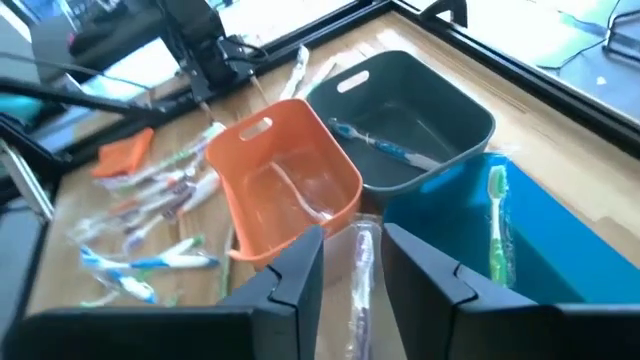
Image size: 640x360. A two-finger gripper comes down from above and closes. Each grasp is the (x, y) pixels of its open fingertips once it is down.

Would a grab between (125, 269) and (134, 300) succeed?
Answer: No

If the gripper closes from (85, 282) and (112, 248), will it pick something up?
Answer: Yes

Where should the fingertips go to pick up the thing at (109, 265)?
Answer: [[114, 297], [135, 267]]

